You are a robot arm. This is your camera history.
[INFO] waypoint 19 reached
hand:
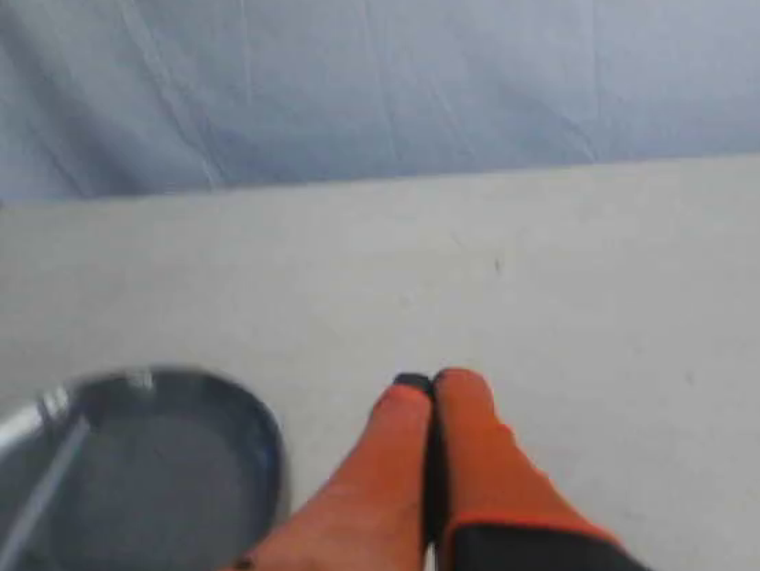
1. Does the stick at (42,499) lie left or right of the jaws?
Left
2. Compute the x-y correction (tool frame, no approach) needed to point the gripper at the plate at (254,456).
Left: 0.102 m and down: 0.181 m
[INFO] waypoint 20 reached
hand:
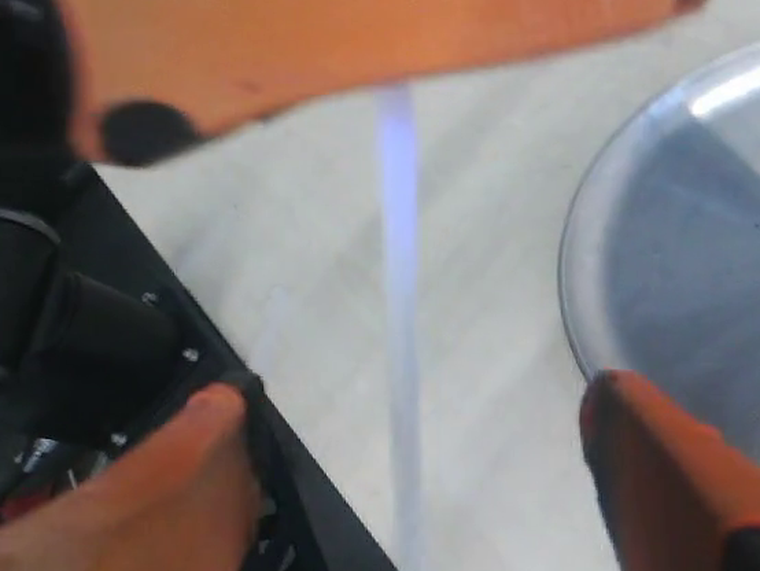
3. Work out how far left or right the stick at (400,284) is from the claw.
Left: 0.020 m
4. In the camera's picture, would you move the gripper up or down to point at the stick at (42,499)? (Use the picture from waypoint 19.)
Down
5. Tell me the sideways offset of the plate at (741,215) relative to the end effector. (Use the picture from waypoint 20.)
Right: 0.159 m
